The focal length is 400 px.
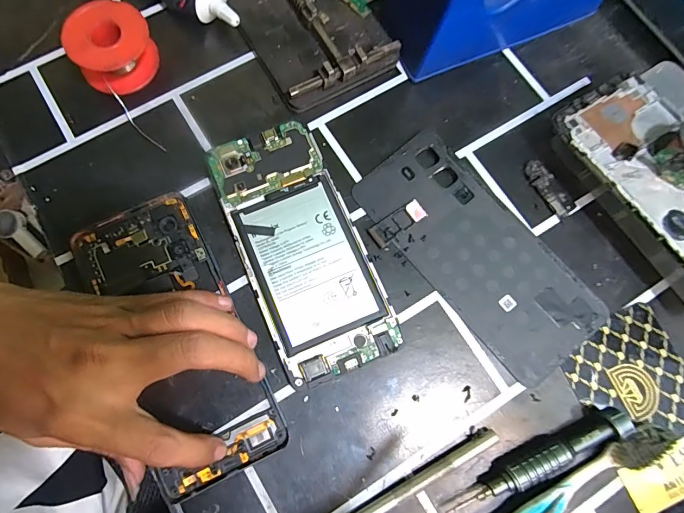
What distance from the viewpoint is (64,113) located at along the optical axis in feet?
0.849

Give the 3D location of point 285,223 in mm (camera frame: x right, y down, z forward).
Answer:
(-37, -21, 252)

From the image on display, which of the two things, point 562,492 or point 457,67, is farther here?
point 457,67

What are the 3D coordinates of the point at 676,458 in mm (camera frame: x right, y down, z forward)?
(191, 117, 254)

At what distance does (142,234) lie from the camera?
0.243m

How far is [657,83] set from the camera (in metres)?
0.288

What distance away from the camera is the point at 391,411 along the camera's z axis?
0.791 feet

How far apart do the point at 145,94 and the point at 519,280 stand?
27.8 centimetres

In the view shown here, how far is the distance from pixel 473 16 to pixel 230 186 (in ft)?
0.613

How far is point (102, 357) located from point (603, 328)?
286mm

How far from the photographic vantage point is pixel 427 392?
0.245 m

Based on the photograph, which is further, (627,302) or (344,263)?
(627,302)

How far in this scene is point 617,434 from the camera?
0.239 m

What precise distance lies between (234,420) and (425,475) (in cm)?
11.1

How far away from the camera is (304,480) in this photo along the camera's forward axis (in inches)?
8.90

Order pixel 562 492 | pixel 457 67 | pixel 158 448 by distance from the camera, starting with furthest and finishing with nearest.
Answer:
1. pixel 457 67
2. pixel 562 492
3. pixel 158 448

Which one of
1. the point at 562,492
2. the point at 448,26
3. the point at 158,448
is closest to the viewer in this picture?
the point at 158,448

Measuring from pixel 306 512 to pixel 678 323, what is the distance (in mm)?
255

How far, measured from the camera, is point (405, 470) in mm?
233

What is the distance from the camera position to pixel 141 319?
19.2cm

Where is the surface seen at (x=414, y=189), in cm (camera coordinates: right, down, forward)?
(4.7, -4.5, 27.4)

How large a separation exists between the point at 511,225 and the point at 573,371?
0.096 m

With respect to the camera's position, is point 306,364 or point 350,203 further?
point 350,203
